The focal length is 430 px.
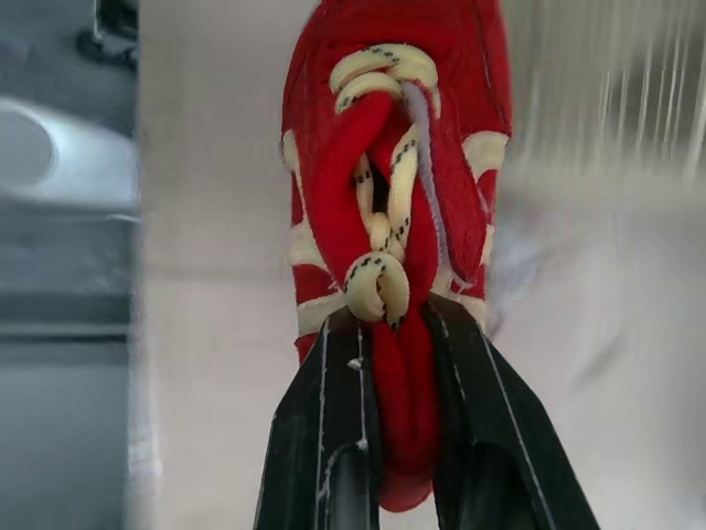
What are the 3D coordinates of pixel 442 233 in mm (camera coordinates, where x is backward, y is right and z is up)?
(-87, 18, 7)

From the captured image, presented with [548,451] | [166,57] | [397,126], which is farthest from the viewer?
[166,57]

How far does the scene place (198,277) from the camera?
257 millimetres

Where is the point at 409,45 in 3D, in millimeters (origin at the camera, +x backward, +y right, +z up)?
(-90, 12, 47)

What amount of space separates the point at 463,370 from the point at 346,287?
0.024m

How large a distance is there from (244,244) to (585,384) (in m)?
0.315

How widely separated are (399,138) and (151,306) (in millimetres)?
214

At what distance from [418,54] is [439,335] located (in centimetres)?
5.7

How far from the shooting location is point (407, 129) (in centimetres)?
8.5

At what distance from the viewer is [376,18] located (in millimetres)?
95

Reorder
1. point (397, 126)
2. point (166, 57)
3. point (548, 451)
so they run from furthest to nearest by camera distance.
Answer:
point (166, 57) → point (397, 126) → point (548, 451)

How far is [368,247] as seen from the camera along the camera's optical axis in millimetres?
79

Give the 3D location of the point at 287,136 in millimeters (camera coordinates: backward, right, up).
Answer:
(-108, -16, 33)

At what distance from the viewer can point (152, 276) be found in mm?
249

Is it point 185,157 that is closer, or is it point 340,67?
point 340,67

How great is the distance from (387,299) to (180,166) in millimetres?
209

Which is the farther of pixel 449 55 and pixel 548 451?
pixel 449 55

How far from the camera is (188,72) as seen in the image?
0.239 m

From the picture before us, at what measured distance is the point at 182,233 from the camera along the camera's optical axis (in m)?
0.251

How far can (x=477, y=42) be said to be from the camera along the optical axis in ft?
0.344

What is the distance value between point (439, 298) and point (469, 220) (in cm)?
1.8

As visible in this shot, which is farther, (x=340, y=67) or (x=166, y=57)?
(x=166, y=57)

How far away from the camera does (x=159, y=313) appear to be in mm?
252
